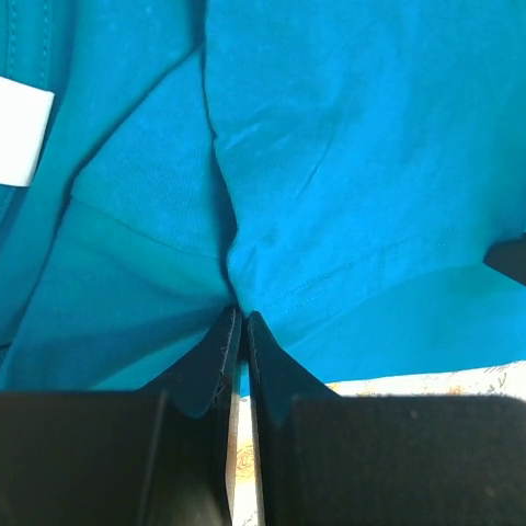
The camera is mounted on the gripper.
With the gripper held still, toward which side of the image should the teal t-shirt seen at (318,167) be moved to come in line with it?
A: right
B: left
Answer:
B
Would going 20 mm forward leave the gripper's fingertips short of the teal t-shirt seen at (318,167)?
A: Yes
B: No
Answer:
A
